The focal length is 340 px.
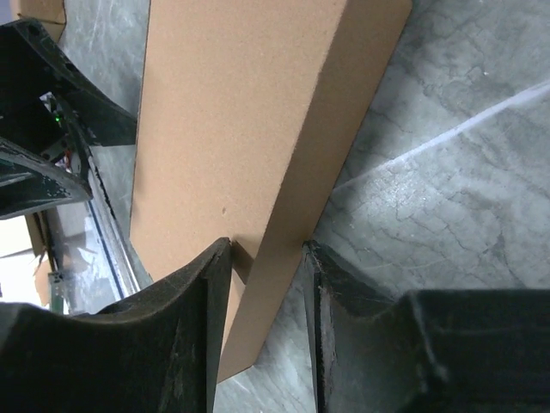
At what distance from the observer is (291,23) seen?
10.5cm

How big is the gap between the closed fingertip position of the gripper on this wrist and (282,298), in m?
0.039

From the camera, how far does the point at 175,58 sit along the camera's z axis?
6.43 inches

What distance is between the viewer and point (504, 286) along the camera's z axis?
9.8cm

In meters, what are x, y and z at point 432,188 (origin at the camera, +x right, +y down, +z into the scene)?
(0.050, -0.005, 0.110)

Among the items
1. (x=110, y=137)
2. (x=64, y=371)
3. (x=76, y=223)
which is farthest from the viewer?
(x=76, y=223)

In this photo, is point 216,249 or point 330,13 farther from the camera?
point 216,249

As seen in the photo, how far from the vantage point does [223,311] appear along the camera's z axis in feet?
0.420

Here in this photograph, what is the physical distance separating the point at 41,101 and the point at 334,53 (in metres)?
0.280

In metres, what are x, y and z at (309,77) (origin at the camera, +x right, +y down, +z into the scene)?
(0.009, -0.038, 0.103)

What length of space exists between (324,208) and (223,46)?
0.078m

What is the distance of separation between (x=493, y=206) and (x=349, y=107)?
55mm

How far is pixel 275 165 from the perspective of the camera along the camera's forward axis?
0.120m

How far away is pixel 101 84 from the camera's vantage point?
0.370 m

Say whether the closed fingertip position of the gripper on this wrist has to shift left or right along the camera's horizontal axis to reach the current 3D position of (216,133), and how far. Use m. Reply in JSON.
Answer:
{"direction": "left", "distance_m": 0.025}

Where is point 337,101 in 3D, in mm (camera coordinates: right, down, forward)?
(18, -34, 111)

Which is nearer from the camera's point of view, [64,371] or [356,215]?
[64,371]

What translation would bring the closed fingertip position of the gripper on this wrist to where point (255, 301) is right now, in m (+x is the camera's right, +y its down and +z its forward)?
(-0.009, 0.028, 0.008)

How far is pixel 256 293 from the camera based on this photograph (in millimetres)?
154

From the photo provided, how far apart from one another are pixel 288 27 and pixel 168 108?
0.309ft

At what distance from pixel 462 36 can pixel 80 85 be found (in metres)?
0.272

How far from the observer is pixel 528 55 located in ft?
0.286

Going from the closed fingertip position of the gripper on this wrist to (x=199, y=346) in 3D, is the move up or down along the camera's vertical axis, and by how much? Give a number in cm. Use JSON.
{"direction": "down", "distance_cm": 2.1}

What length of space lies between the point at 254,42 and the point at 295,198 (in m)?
0.058

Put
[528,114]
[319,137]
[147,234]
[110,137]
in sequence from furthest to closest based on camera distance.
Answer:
[110,137]
[147,234]
[319,137]
[528,114]

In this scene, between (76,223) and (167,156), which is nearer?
(167,156)

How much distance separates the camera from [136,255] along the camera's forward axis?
1.163 ft
